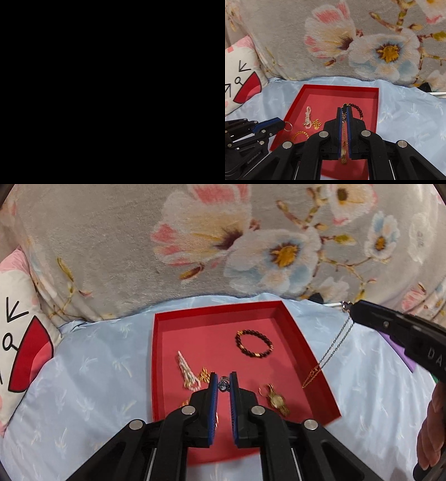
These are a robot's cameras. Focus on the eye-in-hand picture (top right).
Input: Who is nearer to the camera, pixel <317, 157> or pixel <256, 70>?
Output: Pixel <317, 157>.
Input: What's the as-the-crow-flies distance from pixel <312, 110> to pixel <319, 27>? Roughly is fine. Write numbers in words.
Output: Twenty-five centimetres.
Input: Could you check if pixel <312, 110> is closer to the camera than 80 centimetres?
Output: Yep.
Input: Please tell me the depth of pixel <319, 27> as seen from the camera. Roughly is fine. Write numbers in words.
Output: Twenty-nine centimetres.
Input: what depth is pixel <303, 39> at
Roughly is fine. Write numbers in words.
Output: Thirty-five centimetres.
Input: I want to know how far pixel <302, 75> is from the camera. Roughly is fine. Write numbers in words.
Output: Fifty centimetres.
